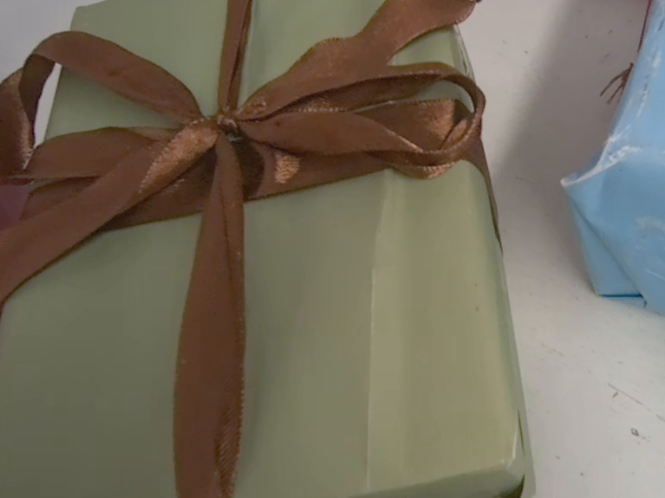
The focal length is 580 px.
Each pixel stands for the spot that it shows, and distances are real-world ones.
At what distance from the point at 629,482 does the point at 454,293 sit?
0.089 meters

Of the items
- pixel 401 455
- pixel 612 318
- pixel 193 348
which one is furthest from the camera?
pixel 612 318

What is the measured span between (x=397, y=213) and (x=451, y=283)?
0.078 feet

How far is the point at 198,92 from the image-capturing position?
18.9cm

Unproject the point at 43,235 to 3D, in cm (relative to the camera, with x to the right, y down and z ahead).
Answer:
(-7.5, -0.4, 18.6)

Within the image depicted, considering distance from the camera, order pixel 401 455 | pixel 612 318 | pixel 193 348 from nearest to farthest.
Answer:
pixel 401 455
pixel 193 348
pixel 612 318

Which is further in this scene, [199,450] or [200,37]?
[200,37]

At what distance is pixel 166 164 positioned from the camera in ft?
0.578

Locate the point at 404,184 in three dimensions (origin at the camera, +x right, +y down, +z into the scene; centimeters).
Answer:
(2.1, -1.6, 15.6)

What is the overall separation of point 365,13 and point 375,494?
0.130 meters

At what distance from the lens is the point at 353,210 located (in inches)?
6.23

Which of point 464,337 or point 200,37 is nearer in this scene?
point 464,337

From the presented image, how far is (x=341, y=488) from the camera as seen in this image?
0.132 meters

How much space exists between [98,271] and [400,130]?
8.8 cm

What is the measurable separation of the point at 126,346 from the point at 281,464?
5.2cm

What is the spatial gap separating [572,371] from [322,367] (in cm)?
9.3

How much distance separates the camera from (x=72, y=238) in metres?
0.181

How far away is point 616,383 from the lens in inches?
7.04

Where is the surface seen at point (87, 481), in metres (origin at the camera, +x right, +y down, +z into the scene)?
(-0.053, 0.050, 0.154)

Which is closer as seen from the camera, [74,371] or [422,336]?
[422,336]

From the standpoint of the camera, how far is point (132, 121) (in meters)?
0.192

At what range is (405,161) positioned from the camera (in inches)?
6.10

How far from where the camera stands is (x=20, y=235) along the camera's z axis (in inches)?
7.50
